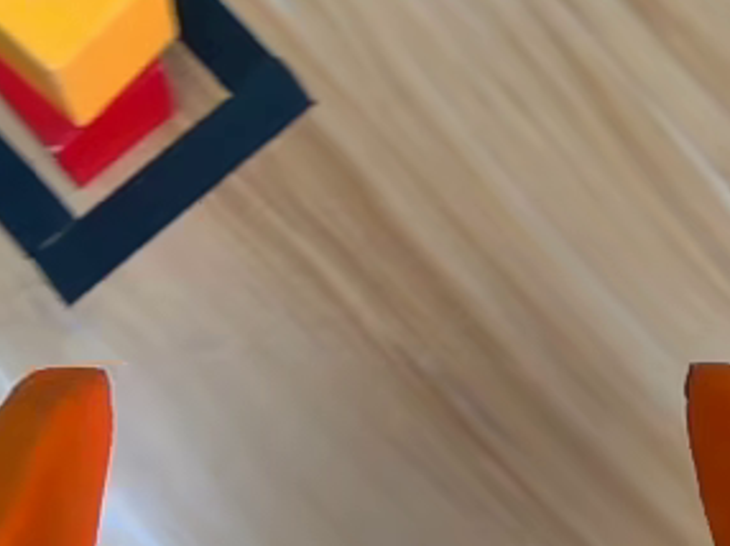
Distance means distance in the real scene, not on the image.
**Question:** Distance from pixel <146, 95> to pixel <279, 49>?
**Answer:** The distance is about 5 cm.

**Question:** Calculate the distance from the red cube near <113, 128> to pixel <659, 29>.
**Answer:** I get 19 cm.

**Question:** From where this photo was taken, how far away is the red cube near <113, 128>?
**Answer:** I'd estimate 30 cm.

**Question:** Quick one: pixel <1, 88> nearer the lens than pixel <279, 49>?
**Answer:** Yes

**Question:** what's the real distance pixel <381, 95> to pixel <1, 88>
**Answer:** Estimated: 12 cm.

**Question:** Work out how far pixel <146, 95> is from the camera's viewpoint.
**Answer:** 30 cm or so.

